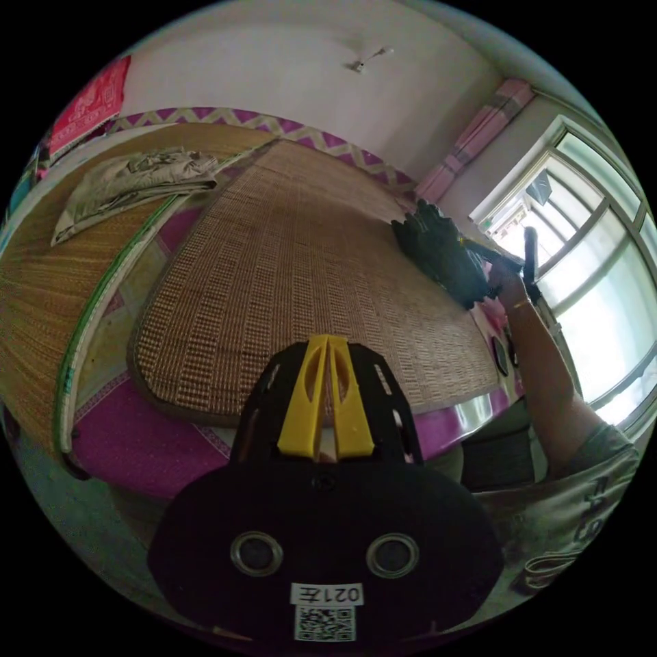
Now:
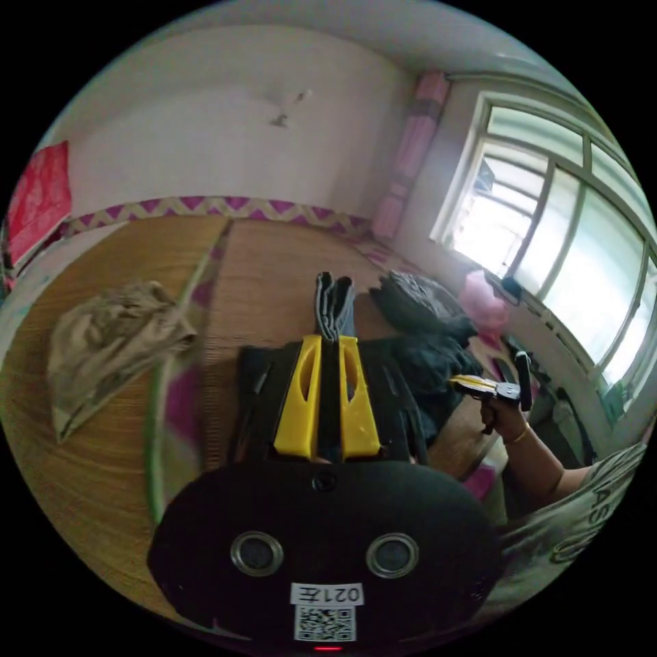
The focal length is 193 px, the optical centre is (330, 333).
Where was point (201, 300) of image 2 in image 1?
[229, 175]
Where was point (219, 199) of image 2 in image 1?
[272, 119]
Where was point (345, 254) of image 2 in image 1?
[380, 196]
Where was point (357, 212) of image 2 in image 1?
[405, 170]
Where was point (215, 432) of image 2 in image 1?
[197, 246]
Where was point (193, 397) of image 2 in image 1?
[192, 224]
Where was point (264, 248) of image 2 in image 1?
[303, 163]
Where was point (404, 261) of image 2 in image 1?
hidden
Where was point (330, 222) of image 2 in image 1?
[376, 170]
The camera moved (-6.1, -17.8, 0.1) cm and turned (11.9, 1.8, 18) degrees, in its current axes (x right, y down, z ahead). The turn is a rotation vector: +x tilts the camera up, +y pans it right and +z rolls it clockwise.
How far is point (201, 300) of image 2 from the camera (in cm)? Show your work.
In image 1: (229, 175)
Lens distortion: too large to triangulate
Depth ≈ 48.8 cm
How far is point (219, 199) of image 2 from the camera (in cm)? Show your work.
In image 1: (272, 119)
Lens distortion: too large to triangulate
Depth ≈ 121.7 cm
